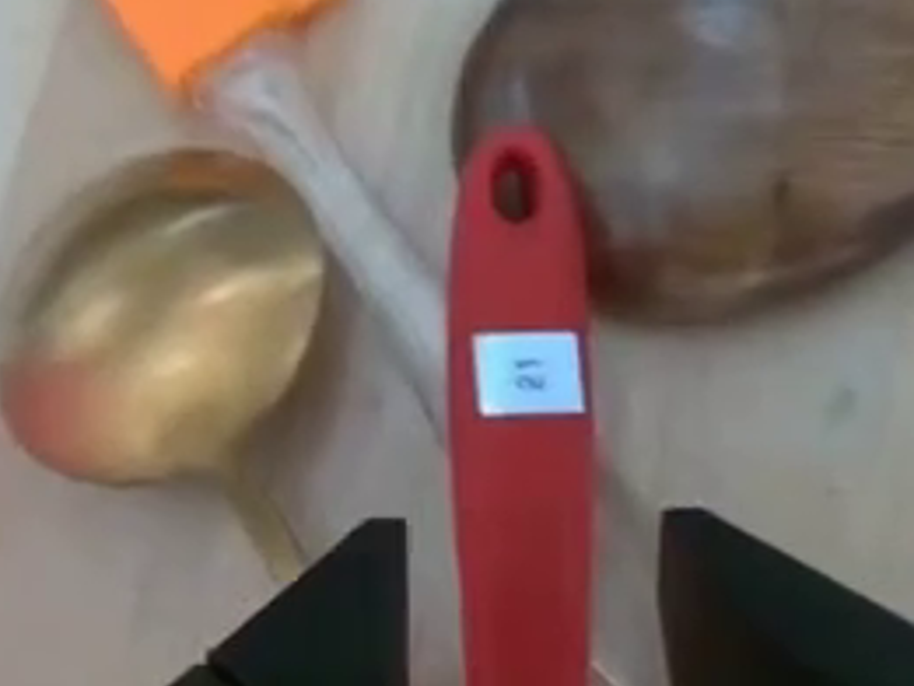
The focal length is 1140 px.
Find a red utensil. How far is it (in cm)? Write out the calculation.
Position in the image: (523, 428)
Edge pixels: (456, 549), (590, 549)
Size in the image = 590 - 456 = 134 px
Physical size ≈ 1.6 cm
Depth = focal length * physical size / size in the image = 1140 * 1.6 / 134 = 13.6 cm
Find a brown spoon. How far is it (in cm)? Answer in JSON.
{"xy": [786, 68], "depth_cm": 14.9}
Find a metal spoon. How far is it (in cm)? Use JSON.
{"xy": [173, 288], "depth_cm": 16.2}
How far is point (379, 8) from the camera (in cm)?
17.6
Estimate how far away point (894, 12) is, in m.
0.149
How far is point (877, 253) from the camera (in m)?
0.153
